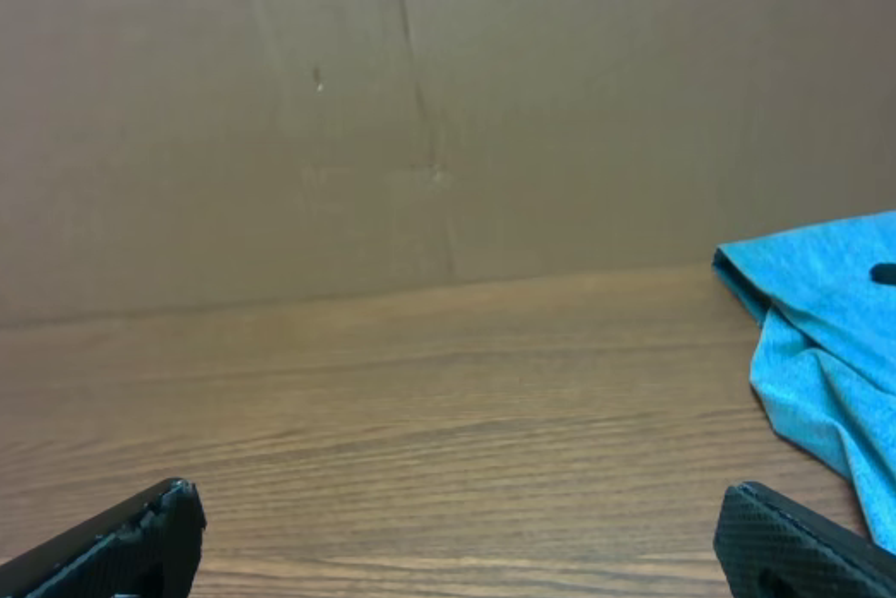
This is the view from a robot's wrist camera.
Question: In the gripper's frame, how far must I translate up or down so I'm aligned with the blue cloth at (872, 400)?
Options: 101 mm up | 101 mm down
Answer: 101 mm down

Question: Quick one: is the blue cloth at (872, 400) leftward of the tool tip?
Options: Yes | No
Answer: No

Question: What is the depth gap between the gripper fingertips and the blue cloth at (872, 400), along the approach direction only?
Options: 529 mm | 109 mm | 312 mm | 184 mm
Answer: 184 mm

